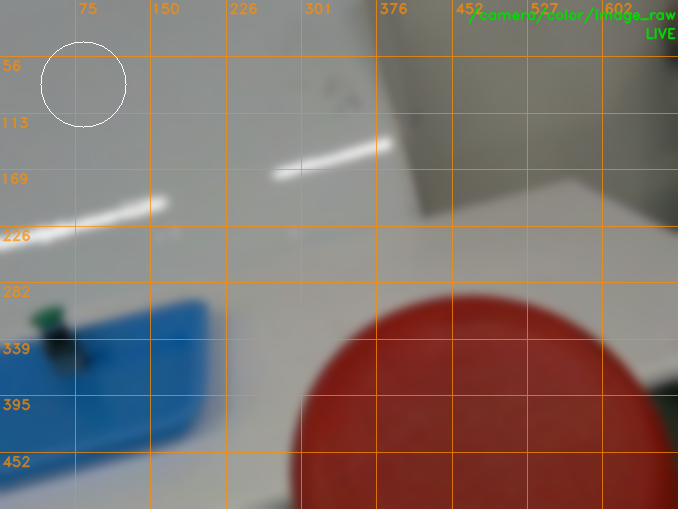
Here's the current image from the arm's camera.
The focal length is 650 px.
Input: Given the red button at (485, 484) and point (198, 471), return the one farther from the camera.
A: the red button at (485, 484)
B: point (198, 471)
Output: B
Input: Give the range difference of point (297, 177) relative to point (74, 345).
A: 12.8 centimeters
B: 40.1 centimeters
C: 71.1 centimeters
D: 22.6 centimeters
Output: D
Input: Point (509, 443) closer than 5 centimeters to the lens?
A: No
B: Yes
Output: A
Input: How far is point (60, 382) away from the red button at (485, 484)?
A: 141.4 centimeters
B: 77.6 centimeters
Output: B
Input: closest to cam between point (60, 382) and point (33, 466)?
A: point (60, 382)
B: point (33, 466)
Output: B
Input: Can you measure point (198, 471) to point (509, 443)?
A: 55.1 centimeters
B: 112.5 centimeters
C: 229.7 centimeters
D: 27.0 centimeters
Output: A
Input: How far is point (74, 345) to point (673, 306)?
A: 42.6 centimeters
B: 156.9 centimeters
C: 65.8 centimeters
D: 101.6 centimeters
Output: C
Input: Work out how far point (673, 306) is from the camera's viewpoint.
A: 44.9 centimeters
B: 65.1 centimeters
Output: B
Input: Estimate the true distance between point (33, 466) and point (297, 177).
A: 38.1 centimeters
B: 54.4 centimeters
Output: B
